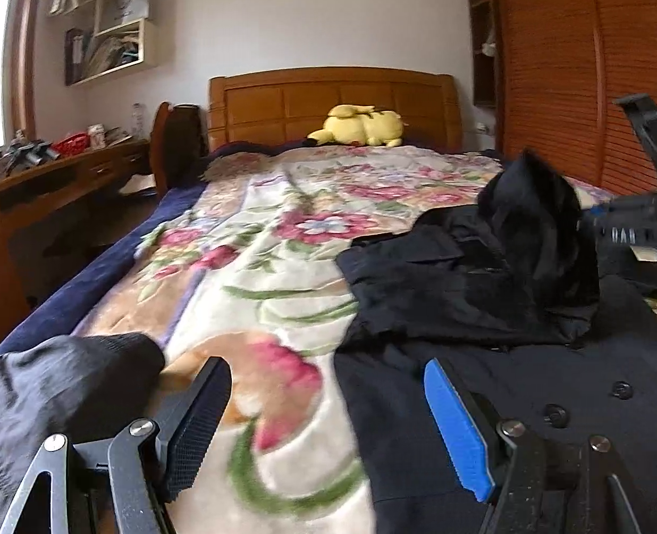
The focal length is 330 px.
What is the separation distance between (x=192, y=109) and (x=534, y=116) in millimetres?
1478

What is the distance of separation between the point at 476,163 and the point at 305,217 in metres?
0.969

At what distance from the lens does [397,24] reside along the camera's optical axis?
4.823 feet

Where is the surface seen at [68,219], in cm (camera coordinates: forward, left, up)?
(100.4, 103.7, 20.1)

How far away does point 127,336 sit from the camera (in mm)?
251

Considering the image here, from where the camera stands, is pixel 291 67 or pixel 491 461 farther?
pixel 291 67

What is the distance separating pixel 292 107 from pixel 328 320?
1515mm

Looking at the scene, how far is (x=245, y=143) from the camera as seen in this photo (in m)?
1.416

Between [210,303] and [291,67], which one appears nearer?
[210,303]

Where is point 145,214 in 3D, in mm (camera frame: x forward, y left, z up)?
(1023, 644, 190)

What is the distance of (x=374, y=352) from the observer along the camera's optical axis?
277 mm

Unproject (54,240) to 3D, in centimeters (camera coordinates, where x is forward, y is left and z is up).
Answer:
(92.4, 103.9, 11.4)

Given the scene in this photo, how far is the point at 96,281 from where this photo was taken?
0.428m

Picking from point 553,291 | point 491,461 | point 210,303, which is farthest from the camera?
point 210,303

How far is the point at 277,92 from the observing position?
1.537 m

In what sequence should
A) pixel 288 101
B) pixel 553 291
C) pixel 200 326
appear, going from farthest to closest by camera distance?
1. pixel 288 101
2. pixel 200 326
3. pixel 553 291

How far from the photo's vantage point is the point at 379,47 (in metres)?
1.530

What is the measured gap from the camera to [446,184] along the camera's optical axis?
0.953m

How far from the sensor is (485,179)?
40.82 inches

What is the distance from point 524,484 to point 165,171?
1.171m

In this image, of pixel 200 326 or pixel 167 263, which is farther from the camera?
pixel 167 263

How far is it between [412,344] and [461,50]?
199.2 centimetres

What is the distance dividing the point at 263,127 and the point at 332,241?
1.269m
